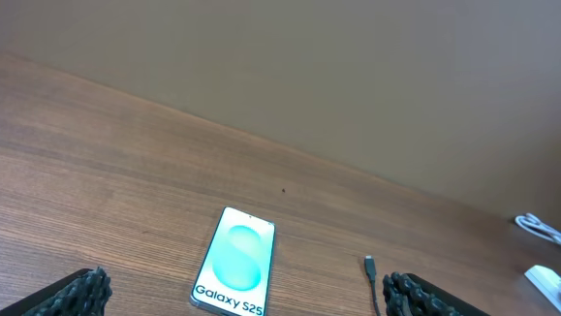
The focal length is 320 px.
Operator: Determine whether the phone is positioned to the right of the gripper in the frame.
Robot: no
Operator: Estimate how much forward motion is left before the fingertips draw even with the phone. In inches, please.
Robot: 5.7 inches
Operator: Gripper-frame vertical error to the phone, in inches?
Robot: down: 5.9 inches
